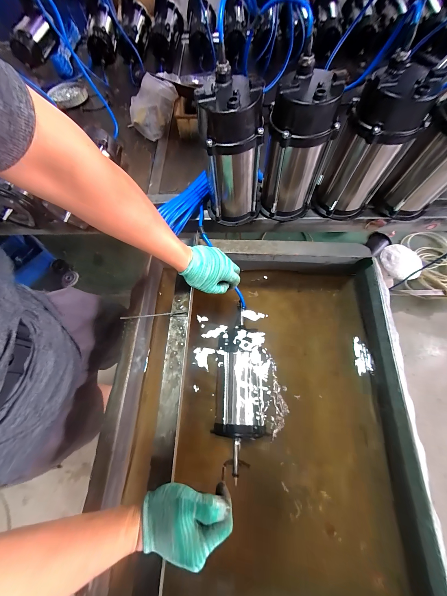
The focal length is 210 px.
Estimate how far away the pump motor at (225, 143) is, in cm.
46.4
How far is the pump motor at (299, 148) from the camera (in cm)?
46.5
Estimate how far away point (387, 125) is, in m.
0.409
